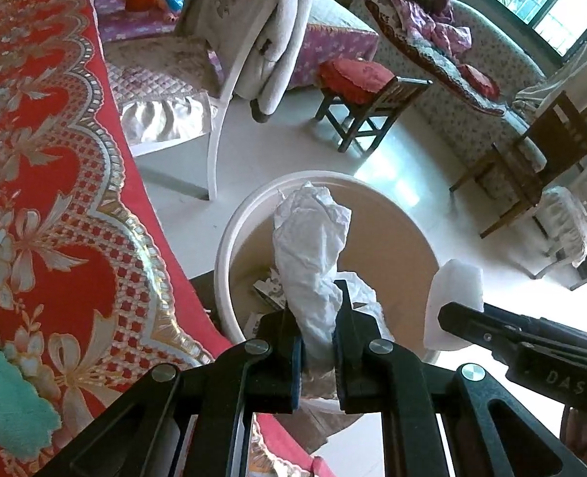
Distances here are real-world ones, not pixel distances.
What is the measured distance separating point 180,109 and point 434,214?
1312 mm

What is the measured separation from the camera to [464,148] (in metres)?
1.74

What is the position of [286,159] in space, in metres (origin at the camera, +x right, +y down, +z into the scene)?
(-0.034, -0.342, 1.276)

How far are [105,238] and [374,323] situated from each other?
0.18 m

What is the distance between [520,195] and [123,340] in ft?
5.47

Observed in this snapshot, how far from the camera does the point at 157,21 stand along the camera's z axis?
81.5 cm

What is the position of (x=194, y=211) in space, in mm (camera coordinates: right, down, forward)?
(-356, -92, 1035)

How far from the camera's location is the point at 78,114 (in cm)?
21.4

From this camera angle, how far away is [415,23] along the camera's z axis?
1666 mm

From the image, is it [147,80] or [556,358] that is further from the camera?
[147,80]

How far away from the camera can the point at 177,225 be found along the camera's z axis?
99.2 centimetres

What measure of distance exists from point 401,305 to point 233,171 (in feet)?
3.07

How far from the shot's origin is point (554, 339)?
0.13 m

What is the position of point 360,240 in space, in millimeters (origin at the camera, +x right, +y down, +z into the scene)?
(93, 4, 412)

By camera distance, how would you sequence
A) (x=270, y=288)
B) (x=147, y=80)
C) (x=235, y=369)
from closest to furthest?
(x=235, y=369), (x=270, y=288), (x=147, y=80)

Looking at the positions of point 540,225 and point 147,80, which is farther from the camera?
point 540,225

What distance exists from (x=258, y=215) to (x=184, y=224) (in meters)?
0.76

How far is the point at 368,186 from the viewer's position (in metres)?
0.35

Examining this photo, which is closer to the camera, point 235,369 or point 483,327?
point 235,369

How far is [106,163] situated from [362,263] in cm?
35.7

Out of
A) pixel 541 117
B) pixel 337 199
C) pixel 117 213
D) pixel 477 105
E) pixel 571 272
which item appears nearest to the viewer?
pixel 117 213

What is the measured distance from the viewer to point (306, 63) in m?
1.36

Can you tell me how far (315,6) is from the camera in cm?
133.0
